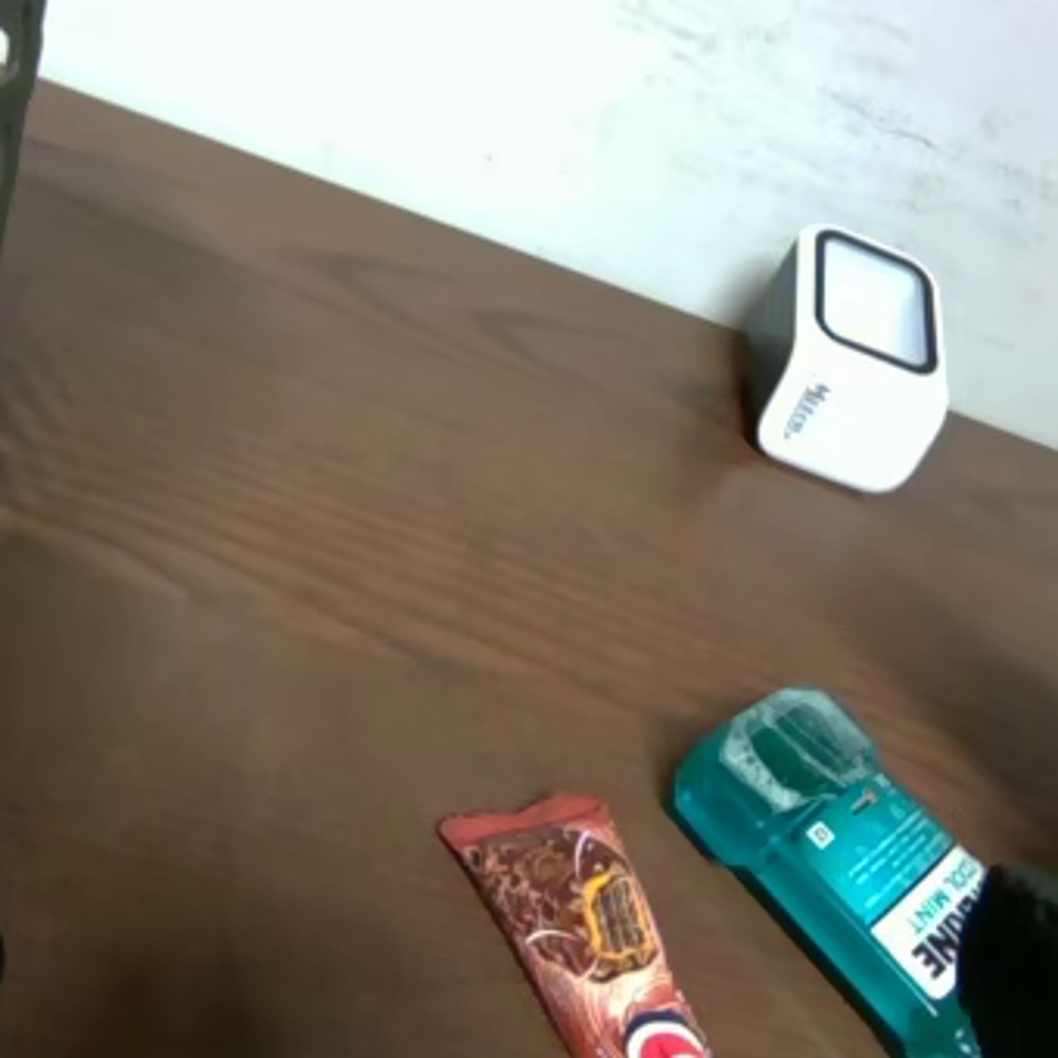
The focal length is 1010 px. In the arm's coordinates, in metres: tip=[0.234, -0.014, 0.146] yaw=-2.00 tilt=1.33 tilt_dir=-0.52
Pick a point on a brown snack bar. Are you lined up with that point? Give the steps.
Brown snack bar: at (539, 854)
Going straight down, the gripper lands: below the image
Error right in the image ≈ 0.073 m
Error up in the image ≈ 0.110 m
Image right, in the arm's axes = (cos(yaw), sin(yaw)) = (cos(-2.00), sin(-2.00)) = (-0.416, -0.909)
Image up, in the arm's axes = (-sin(yaw), cos(yaw)) = (0.909, -0.416)
Move = error right × image right + error up × image up = 0.073 × (-0.416, -0.909) + 0.110 × (0.909, -0.416) = (0.070, -0.112) m
New position = tip + move = (0.234, -0.014) + (0.070, -0.112) = (0.304, -0.126) m
Distance to move = √(0.070² + (-0.112)²) = 0.132 m
Lined up (within 0.02 m)? 0.132 ≥ 0.02, so no
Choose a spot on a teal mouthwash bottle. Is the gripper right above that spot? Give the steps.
Teal mouthwash bottle: at (795, 810)
Going straight down, the gripper lands: below the image
Error right in the image ≈ 0.150 m
Error up in the image ≈ 0.132 m
Image right, in the arm's axes = (cos(yaw), sin(yaw)) = (cos(-2.00), sin(-2.00)) = (-0.416, -0.909)
Image up, in the arm's axes = (-sin(yaw), cos(yaw)) = (0.909, -0.416)
Move = error right × image right + error up × image up = 0.150 × (-0.416, -0.909) + 0.132 × (0.909, -0.416) = (0.058, -0.191) m
New position = tip + move = (0.234, -0.014) + (0.058, -0.191) = (0.292, -0.205) m
Distance to move = √(0.058² + (-0.191)²) = 0.200 m
Lined up (within 0.02 m)? 0.200 ≥ 0.02, so no
